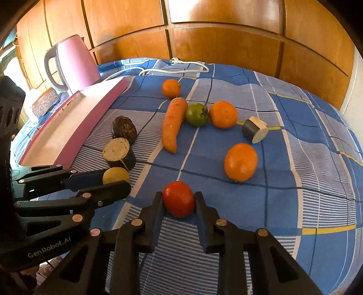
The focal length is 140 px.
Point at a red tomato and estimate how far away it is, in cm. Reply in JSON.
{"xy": [178, 198], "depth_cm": 10.3}
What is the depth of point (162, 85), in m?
0.241
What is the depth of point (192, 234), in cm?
10.5
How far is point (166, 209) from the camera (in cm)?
11.1
